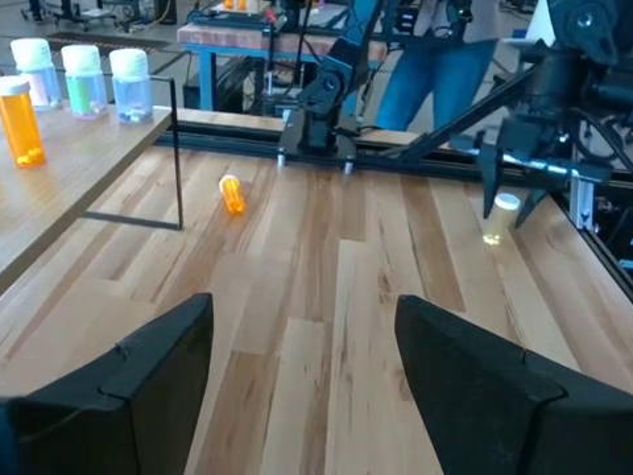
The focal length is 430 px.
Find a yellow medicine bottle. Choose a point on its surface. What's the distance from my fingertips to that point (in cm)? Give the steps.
Where the fingertips would meet: pixel (314, 315), depth ≈ 11.0 cm
Yellow medicine bottle: pixel (9, 87), depth ≈ 30.0 cm
Forward = object depth - fingertip depth = 30.0 - 11.0 = 19.0 cm
Right of the fingertips ≈ -19.8 cm
Down from the fingertips ≈ -12.8 cm
Total distance = √(forward² + right² + down²) = √(19.0² + (-19.8)² + (-12.8)²) = 30.3 cm
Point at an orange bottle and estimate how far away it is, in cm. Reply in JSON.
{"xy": [228, 184], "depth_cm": 58.4}
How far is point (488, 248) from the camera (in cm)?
53.2
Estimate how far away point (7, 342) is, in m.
0.376
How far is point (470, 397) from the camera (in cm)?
7.6
